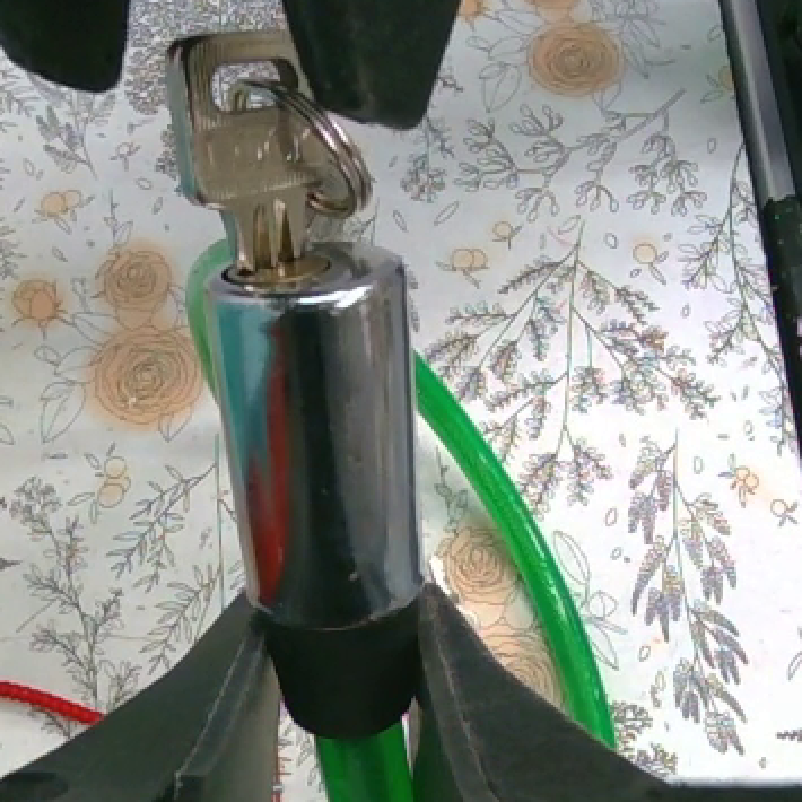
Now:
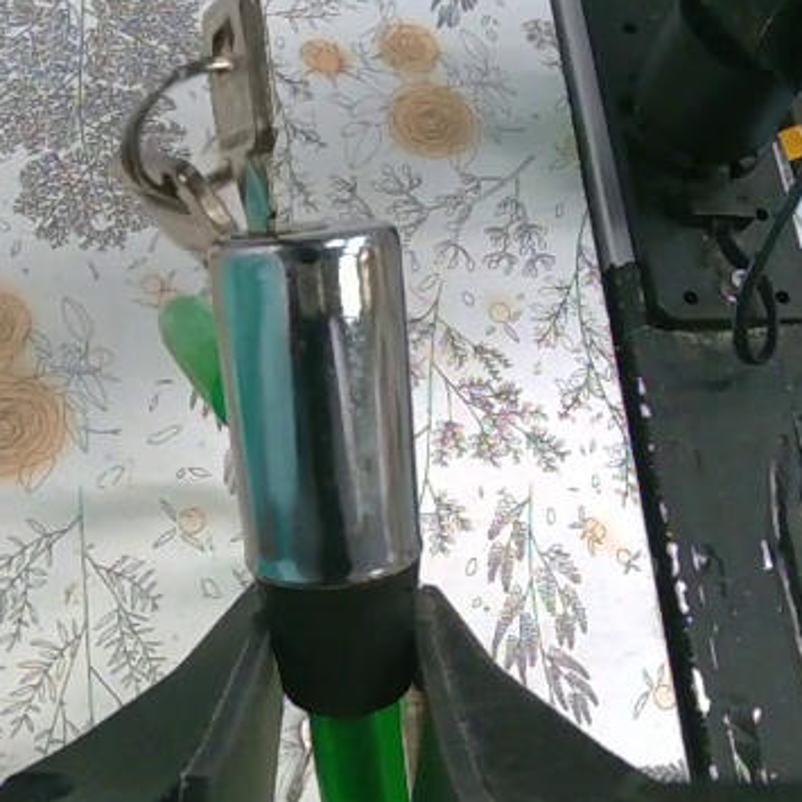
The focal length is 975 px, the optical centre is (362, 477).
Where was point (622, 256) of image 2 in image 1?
[781, 189]
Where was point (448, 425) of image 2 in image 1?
[588, 371]
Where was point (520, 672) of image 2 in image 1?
[658, 628]
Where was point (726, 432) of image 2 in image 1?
out of view
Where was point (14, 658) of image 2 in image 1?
[152, 599]
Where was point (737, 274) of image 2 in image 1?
out of view
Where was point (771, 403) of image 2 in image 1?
out of view
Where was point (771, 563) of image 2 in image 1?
out of view
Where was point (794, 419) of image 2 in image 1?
out of view
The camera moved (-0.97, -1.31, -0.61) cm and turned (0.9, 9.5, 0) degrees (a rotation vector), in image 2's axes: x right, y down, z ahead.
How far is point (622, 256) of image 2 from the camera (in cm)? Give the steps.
Match in image 1: (781, 189)
Lens distortion: small
With the camera's turn undone = (781, 189) rotated by (-0.9, -9.5, 0) degrees = (599, 221)
Disparity in y = 221 − 256 = -35 px
Pixels from centre = 221 − 477 = -256 px
Depth = (focal length × move down − pixels from centre × move ahead) / disparity = (975 × (-1.31) − (-256) × (-0.61)) / (-35) = (-1277.25 − 156.16) / (-35) = -1433.41 / (-35) = 41.0 cm
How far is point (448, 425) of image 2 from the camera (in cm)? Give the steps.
Match in image 1: (588, 371)
Lens distortion: small
With the camera's turn undone = (588, 371) rotated by (-0.9, -9.5, 0) degrees = (422, 389)
Disparity in y = 389 − 425 = -36 px
Pixels from centre = 389 − 477 = -88 px
Depth = (focal length × move down − pixels from centre × move ahead) / disparity = (975 × (-1.31) − (-88) × (-0.61)) / (-36) = (-1277.25 − 53.68) / (-36) = -1330.93 / (-36) = 37.0 cm
